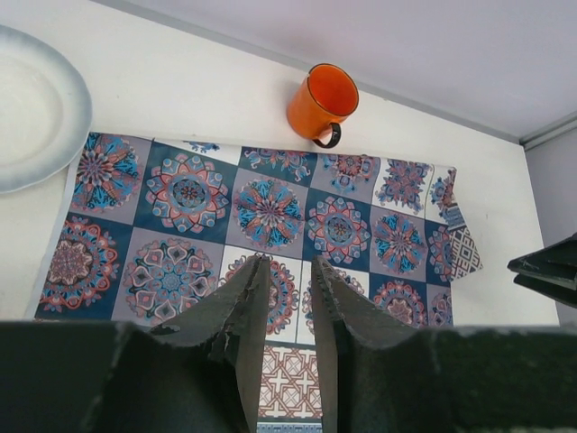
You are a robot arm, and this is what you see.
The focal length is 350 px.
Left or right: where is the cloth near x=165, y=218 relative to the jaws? Pretty sure it's left.
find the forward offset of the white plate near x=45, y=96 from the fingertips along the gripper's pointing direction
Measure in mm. Still 299 mm.
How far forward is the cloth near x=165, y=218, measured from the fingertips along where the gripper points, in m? Roughly 0.208 m.
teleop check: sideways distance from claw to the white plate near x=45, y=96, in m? Probably 0.298 m left.
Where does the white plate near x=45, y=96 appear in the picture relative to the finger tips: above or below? In the picture, the white plate near x=45, y=96 is above the finger tips.
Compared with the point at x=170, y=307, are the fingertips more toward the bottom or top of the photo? The fingertips are closer to the top edge than the point at x=170, y=307.
